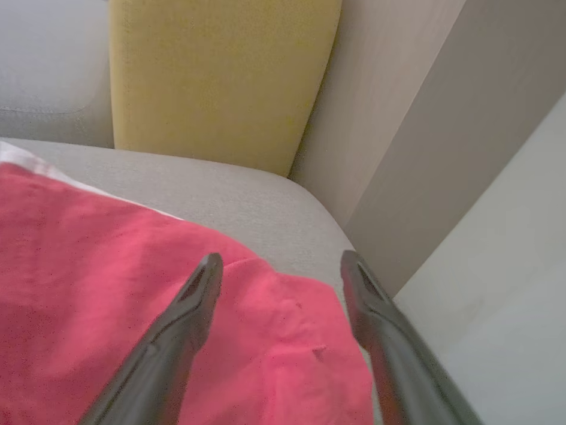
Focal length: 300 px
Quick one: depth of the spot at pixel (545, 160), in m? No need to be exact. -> 0.40
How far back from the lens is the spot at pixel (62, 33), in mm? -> 667
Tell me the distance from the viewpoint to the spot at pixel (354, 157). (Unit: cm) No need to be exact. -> 43
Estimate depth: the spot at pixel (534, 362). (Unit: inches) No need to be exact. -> 16
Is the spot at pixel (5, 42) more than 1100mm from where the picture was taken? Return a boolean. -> False
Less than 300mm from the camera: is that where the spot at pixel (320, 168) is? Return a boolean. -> False
